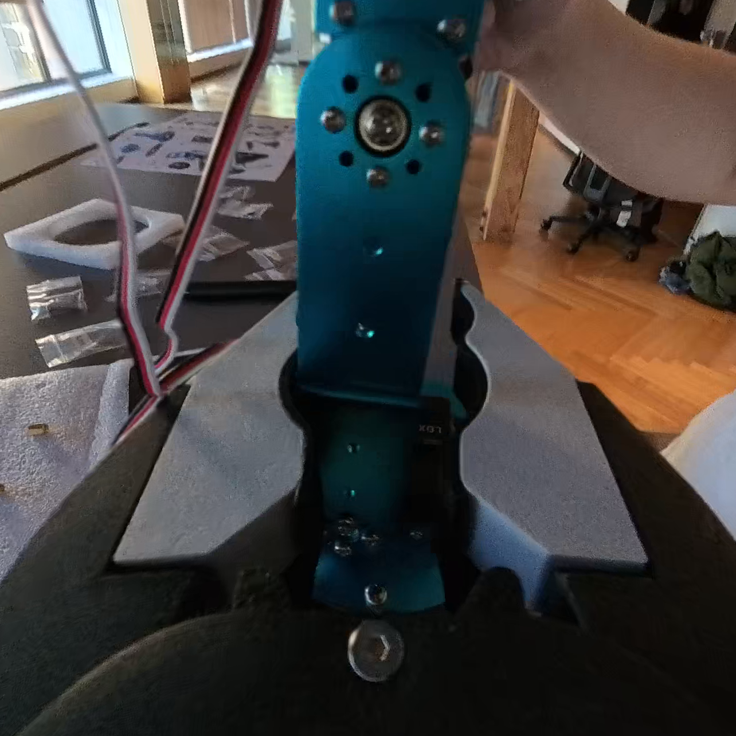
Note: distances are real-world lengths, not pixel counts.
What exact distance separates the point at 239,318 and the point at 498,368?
0.323 m

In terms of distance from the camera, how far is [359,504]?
10.7 cm

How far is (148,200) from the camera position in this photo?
580 millimetres

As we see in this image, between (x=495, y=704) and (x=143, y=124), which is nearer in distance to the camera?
(x=495, y=704)

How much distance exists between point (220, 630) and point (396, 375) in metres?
0.053

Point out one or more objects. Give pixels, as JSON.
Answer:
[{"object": "printed sheet", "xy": [197, 141]}]

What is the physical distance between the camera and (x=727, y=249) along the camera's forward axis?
2474 mm

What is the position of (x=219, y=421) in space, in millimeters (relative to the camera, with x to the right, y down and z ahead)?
(-27, 9, 87)

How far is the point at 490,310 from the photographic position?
114mm

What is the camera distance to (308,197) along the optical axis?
7.7 centimetres

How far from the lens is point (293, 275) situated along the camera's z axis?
1.458 feet

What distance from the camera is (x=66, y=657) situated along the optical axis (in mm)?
58

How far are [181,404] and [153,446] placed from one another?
0.010 metres

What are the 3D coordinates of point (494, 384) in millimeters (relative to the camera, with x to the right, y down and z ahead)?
(26, 3, 92)

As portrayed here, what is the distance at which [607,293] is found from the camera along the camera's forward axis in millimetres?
2598

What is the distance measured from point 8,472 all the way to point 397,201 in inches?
11.11
